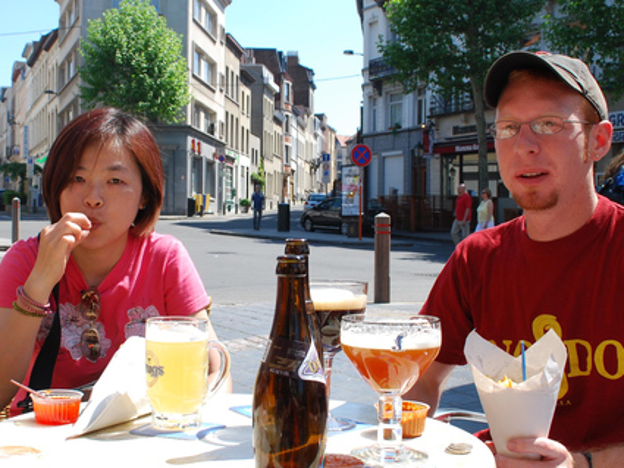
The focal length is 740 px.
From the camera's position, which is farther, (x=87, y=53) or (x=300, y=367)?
(x=87, y=53)

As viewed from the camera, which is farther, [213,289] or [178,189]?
[178,189]

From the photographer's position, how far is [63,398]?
1.63m

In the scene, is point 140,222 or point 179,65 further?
point 179,65

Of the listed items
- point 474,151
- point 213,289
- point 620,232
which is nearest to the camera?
point 620,232

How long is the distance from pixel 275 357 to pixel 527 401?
412 mm

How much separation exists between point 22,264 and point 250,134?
59.4 m

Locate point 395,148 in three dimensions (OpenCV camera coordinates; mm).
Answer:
(3783, -3909, 34476)

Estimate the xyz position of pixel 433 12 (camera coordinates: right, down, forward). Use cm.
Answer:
(414, -760, 2583)

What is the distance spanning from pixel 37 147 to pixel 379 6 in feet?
115

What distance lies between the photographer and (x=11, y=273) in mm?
2104

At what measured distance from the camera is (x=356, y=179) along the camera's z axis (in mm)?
23328

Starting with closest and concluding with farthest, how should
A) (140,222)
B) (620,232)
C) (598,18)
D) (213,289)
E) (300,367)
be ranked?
(300,367), (620,232), (140,222), (213,289), (598,18)

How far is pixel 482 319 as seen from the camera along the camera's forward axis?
1.99 meters

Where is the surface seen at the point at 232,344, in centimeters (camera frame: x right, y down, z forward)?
(-68, 94, 634)

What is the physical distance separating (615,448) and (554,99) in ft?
2.64

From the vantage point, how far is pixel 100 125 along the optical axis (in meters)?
2.34

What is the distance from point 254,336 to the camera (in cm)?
674

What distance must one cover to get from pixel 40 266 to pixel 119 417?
1.77 ft

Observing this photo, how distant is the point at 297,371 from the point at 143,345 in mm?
634

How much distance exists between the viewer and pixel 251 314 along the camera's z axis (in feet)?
26.7

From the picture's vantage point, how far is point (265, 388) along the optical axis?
4.00 ft

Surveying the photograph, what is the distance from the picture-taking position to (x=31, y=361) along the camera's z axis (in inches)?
79.1
